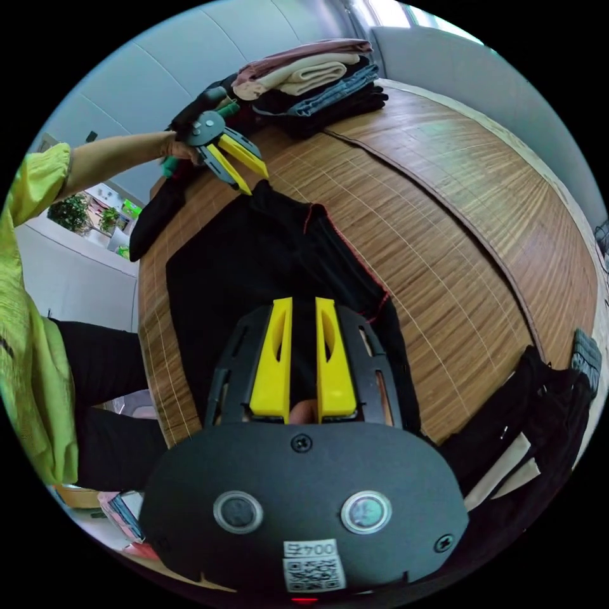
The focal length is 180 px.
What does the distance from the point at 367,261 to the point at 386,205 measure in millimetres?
83

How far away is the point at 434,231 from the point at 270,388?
0.23 m

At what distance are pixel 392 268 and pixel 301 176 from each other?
0.718 ft

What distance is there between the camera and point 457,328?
150 mm

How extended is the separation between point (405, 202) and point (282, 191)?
0.658ft

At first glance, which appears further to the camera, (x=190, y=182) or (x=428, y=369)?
(x=190, y=182)

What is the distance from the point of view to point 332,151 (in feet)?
0.76

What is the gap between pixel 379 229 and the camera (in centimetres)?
19.6

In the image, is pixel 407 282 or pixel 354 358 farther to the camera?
pixel 407 282

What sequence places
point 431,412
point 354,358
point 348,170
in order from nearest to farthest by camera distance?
point 354,358
point 431,412
point 348,170

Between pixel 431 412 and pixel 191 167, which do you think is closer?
pixel 431 412

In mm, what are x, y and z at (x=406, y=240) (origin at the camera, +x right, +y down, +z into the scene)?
(119, -81, 180)

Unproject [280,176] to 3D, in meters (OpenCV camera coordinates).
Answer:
(-0.048, -0.246, 0.274)

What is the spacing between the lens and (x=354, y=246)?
209 mm

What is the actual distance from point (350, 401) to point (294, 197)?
0.29 m

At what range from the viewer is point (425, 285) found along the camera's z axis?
0.17 meters

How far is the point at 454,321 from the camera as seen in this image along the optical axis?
152 millimetres

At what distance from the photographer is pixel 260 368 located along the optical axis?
74 millimetres

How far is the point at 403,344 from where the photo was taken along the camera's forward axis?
170 mm

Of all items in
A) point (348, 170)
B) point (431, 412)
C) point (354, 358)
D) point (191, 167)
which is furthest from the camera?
point (191, 167)

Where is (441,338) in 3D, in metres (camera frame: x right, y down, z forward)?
(0.147, 0.032, 0.158)

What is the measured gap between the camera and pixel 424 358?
0.16m
